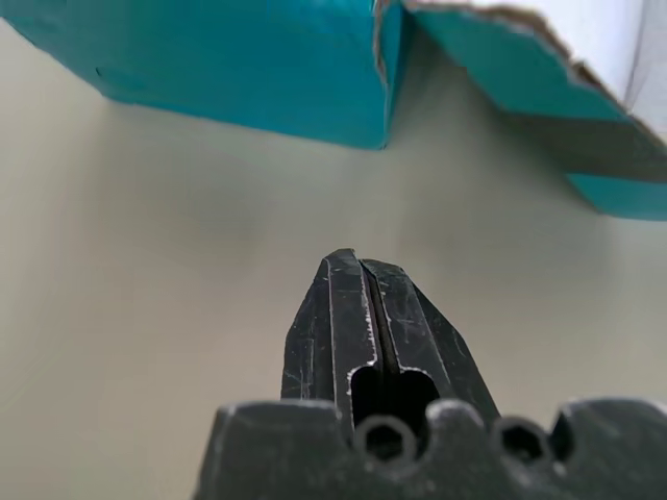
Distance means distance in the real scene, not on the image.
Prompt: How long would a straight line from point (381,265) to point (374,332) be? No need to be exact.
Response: 21 mm

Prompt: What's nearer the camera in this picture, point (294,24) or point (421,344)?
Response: Point (421,344)

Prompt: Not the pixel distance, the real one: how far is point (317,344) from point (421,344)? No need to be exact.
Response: 16 mm

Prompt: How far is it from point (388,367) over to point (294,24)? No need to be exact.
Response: 77 mm

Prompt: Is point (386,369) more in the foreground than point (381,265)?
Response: Yes

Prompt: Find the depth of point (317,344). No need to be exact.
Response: 65 mm

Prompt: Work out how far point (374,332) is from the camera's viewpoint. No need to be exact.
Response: 66 mm

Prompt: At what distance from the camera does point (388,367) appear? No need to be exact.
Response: 62 mm

